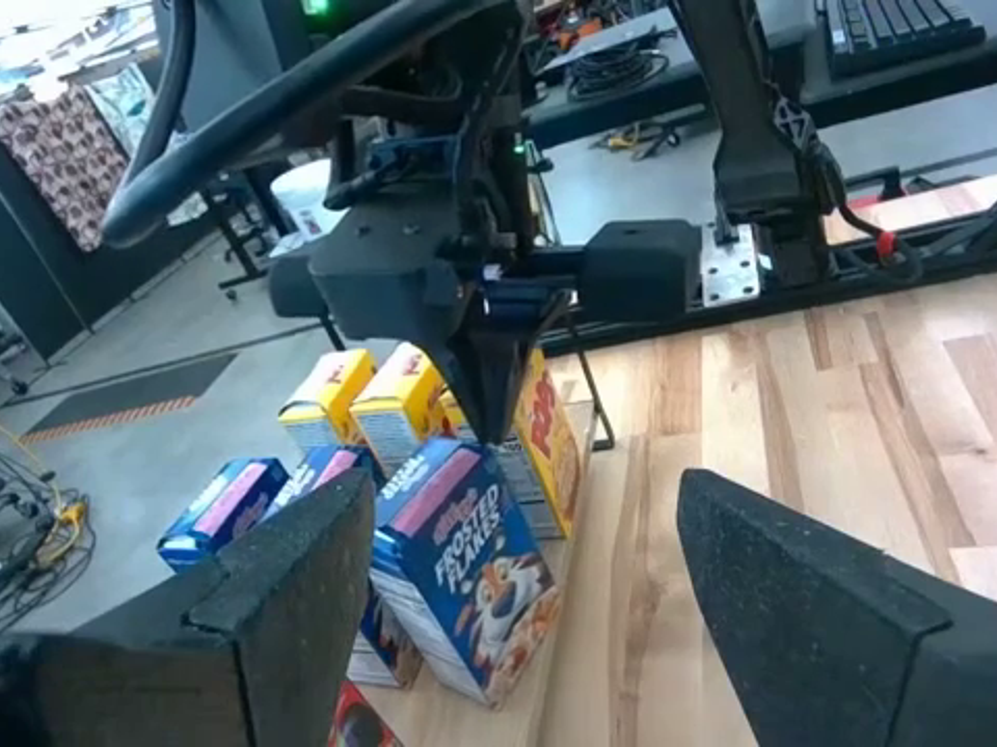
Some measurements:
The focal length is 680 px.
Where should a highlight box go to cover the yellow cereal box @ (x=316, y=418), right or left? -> left
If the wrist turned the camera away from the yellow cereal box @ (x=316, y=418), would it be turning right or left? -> right
